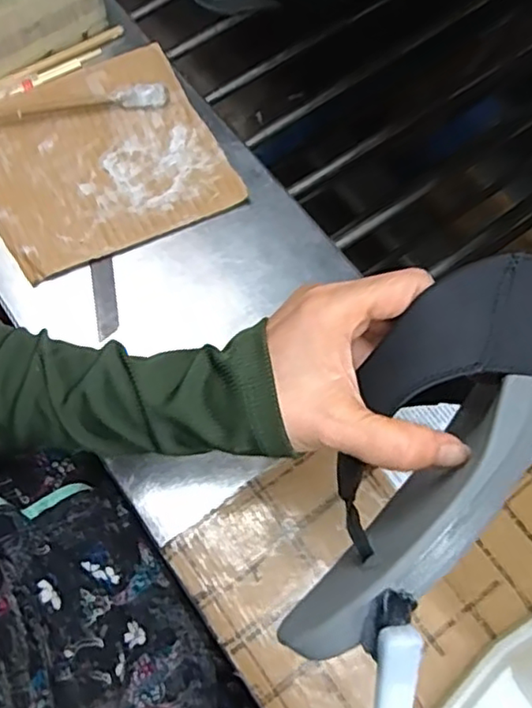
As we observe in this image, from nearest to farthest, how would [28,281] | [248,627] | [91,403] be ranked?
[91,403] < [248,627] < [28,281]

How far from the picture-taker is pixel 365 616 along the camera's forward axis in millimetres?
238

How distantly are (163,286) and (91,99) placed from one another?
0.582 ft

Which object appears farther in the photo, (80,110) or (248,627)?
(80,110)

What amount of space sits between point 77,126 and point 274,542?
357 millimetres

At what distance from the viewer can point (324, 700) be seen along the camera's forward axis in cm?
39.4

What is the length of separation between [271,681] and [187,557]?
85 mm

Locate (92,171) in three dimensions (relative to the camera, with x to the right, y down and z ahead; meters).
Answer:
(-0.142, -0.148, 0.477)

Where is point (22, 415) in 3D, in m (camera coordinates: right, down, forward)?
(-0.131, 0.032, 0.317)

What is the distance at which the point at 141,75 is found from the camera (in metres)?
0.50

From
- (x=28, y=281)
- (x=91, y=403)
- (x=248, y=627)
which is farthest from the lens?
(x=28, y=281)

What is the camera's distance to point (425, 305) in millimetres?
274

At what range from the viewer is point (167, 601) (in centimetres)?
44.1

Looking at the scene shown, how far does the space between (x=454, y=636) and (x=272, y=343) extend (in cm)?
24.8

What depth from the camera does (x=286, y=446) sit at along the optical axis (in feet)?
0.90

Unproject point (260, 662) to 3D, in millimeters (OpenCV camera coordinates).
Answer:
(-7, 185, 394)

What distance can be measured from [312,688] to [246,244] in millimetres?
302

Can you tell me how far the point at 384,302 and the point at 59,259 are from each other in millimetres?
278

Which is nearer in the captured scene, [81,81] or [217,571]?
[217,571]

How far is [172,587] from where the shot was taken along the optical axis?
455mm

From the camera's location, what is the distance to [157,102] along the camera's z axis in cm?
49.6

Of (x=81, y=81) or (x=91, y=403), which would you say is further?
(x=81, y=81)

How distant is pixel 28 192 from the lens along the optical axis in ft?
1.51
